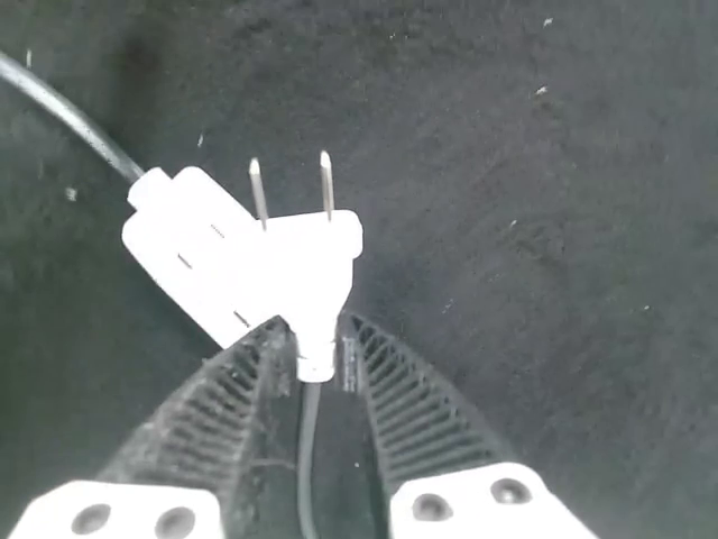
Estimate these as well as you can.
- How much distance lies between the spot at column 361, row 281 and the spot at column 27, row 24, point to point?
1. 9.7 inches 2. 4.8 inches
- 2
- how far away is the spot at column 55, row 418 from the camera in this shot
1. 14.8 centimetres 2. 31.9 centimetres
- 1
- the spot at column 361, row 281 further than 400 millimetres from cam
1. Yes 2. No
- 2
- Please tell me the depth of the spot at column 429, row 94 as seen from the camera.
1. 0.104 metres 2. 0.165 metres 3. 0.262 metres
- 2
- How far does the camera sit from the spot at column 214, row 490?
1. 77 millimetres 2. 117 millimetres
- 1
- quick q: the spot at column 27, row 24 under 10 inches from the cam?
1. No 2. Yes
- 2
